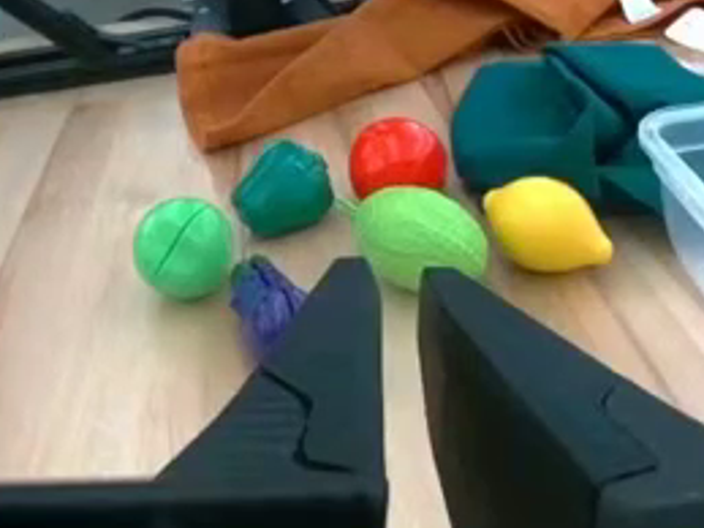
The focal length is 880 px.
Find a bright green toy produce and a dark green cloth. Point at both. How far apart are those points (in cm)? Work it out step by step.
Bright green toy produce: at (183, 240), depth ~ 41.9 cm
Dark green cloth: at (544, 107), depth ~ 52.5 cm
Difference across the image ~ 21.3 cm
Depth difference = 52.5 - 41.9 = 10.6 cm
Straight-line distance = sqrt(difference across the image**2 + depth difference**2) = sqrt(21.3**2 + 10.6**2) = 23.8 cm
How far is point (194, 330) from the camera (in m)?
0.42
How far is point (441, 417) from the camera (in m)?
0.09
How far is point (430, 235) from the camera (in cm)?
39.4
